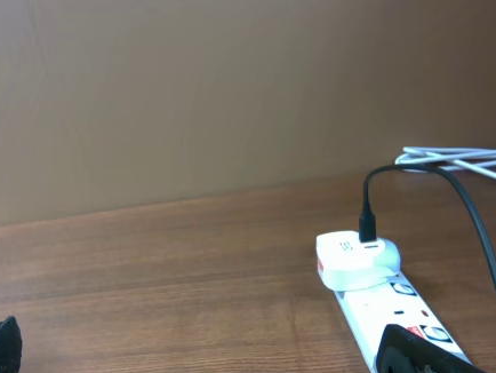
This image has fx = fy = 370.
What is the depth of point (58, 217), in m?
0.653
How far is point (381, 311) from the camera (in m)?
0.303
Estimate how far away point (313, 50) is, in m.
0.537
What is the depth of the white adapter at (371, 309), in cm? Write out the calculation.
True size ≈ 6.8 cm
Edges: (347, 322), (413, 287)
Size in the image = √((413 - 347)² + (322 - 287)²) = 75 px
Depth = focal length × true size / size in the image = 370 × 6.8 / 75 = 33.5 cm
